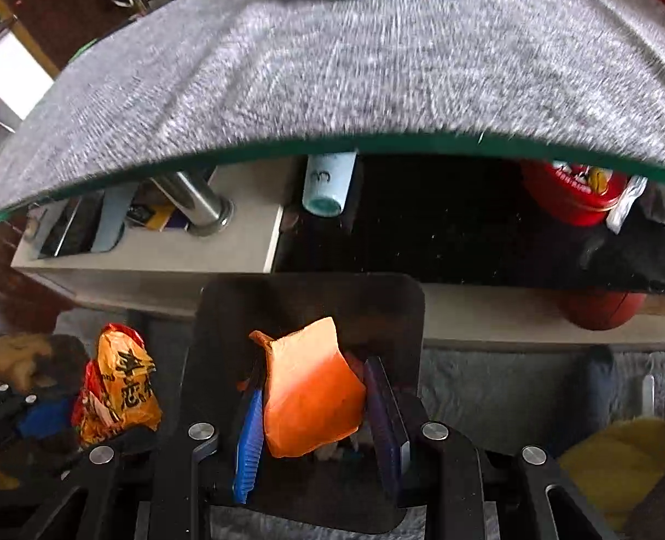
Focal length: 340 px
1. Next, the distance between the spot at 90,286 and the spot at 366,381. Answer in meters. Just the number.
0.569
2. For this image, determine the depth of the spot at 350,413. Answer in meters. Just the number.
0.110
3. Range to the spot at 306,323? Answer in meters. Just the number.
0.253
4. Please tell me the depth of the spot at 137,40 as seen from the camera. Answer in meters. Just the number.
0.286
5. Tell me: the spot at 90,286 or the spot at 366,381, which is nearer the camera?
spot at 366,381
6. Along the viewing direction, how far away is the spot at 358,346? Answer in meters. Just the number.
0.236
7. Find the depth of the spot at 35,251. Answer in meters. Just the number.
0.402
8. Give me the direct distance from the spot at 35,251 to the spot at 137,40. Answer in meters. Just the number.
0.379
